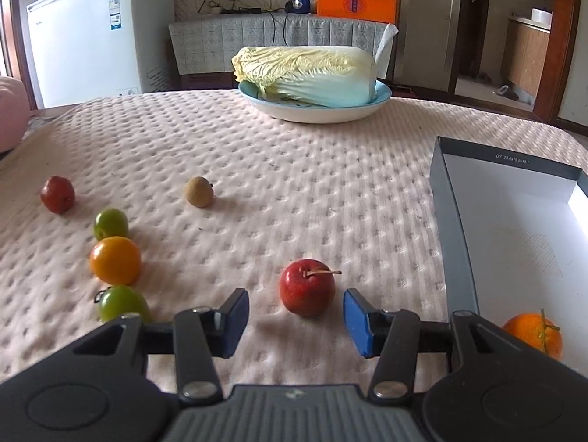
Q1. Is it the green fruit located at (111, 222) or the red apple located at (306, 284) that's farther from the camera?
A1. The green fruit.

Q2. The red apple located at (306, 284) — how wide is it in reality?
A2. Approx. 2.9 centimetres.

